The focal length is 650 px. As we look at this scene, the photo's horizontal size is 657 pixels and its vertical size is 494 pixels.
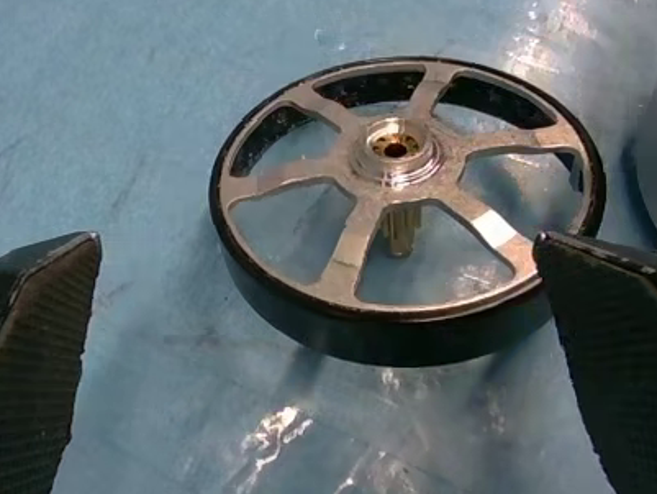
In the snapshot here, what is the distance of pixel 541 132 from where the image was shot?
143 millimetres

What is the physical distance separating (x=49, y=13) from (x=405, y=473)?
168 mm

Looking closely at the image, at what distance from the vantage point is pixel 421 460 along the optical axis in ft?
0.451

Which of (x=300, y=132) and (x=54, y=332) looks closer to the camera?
(x=54, y=332)

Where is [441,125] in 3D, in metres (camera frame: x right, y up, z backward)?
(0.024, 0.026, -0.141)

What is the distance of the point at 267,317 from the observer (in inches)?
5.20

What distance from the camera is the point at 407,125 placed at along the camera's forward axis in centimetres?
14.1

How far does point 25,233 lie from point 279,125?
0.232ft

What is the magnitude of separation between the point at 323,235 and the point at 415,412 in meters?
0.046

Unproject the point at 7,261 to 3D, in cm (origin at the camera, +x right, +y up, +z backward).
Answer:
(-4.1, -0.2, -7.9)

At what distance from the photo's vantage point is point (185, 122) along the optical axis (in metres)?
0.174

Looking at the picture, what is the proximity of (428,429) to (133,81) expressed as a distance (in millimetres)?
122

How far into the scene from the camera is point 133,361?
0.474 ft

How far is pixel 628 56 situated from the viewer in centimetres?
18.6

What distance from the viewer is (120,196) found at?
0.163 m

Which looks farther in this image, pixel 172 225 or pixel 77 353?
pixel 172 225

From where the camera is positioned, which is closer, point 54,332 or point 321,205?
point 54,332

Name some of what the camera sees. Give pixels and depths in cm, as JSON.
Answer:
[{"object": "spoked rotor", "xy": [407, 209], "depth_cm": 13.2}]
